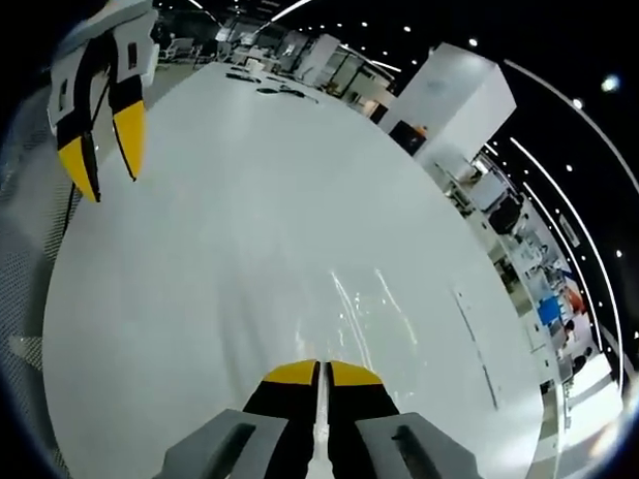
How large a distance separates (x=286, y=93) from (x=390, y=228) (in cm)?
83.2

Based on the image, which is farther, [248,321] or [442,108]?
[442,108]

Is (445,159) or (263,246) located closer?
(263,246)

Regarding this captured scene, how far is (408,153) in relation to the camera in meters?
2.184

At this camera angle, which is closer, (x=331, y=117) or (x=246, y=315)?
(x=246, y=315)

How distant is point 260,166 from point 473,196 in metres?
2.267

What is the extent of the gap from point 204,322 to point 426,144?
2.591m

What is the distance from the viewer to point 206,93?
46.1 cm

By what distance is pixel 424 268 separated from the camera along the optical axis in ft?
1.255

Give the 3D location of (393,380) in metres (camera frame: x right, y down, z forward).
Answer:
(0.081, 0.152, 0.193)

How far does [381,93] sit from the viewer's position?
15.940 feet

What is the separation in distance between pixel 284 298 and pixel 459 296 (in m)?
0.398

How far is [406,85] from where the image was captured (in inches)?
94.63

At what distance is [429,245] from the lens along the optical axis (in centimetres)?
47.0

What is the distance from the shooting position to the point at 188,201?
8.42 inches

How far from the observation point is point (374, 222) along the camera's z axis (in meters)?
0.391

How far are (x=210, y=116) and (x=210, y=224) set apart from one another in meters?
0.322

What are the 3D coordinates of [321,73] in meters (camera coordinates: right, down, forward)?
(0.038, -4.616, 4.780)

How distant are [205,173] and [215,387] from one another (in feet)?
0.821

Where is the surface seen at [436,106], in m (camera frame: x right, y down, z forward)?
(1.334, -1.570, 1.924)

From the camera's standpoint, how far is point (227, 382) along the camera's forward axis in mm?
126

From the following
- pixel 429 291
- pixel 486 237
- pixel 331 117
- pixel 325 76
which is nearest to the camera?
pixel 429 291

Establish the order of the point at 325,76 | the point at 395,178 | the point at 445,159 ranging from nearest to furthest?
the point at 395,178 < the point at 445,159 < the point at 325,76
